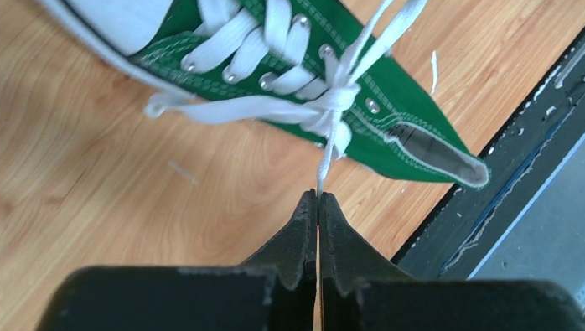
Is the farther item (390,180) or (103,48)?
(390,180)

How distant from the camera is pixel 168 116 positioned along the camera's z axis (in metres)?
0.207

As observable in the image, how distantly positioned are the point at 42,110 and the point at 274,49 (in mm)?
117

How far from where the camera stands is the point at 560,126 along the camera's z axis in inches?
14.45

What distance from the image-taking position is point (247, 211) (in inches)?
9.98

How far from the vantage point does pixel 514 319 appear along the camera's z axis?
3.1 cm

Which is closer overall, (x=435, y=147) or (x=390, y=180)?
(x=435, y=147)

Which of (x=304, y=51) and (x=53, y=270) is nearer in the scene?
(x=304, y=51)

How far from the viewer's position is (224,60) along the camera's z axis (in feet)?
0.529

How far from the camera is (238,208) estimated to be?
0.249 m

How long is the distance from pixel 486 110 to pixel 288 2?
232mm

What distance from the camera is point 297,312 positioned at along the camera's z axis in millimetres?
48

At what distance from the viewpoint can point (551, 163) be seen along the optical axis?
38.8 cm

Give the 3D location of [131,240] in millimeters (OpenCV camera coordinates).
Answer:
(-97, 45, 228)

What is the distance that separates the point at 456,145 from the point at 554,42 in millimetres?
198

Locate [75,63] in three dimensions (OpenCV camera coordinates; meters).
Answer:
(-0.103, -0.049, 0.179)

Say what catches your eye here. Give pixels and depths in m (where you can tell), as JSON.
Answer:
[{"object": "white laces", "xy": [249, 39]}, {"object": "knot", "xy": [338, 102], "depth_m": 0.153}]

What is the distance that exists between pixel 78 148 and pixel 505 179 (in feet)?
1.245
